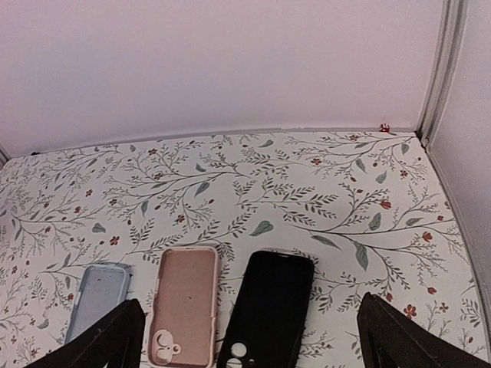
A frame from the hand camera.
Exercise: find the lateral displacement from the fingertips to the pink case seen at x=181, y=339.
Left by 7.1 centimeters.
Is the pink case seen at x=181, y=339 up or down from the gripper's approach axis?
Down.
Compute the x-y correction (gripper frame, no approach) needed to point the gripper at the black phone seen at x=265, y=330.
Right by 1.8 centimeters, down by 15.2 centimeters.
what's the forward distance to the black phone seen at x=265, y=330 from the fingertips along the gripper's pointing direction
9.1 centimeters.
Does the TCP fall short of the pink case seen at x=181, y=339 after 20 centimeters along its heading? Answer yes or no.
No.
